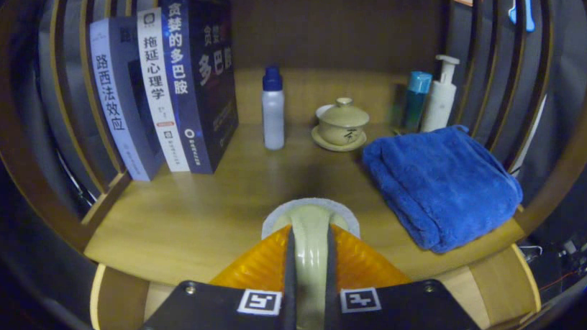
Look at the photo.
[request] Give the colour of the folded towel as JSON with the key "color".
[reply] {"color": "blue"}
[request] Out of the saucer near (x=339, y=148) and the small cream-coloured cup near (x=311, y=216), which is closer in? Format: JSON
[reply] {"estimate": "small cream-coloured cup"}
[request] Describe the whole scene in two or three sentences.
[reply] A wooden surface with a wooden back panel and slatted sides holds upright books on the left, a small bottle and a lidded cup on a saucer near the back, and a towel with two more bottles on the right. In the foreground, a gripper with orange fingers and black-and-white square markers holds a pale green object above a round whitish disc.
[request] From where this photo was taken, how far away is the spot at (x=208, y=81) in centimeters? Format: JSON
[reply] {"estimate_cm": 26.9}
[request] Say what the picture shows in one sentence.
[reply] A gripper with orange fingers reaches over a wooden surface holding books, bottles, a lidded cup and a folded towel.
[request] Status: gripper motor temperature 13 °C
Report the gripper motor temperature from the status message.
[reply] The gripper motor temperature is 13 °C.
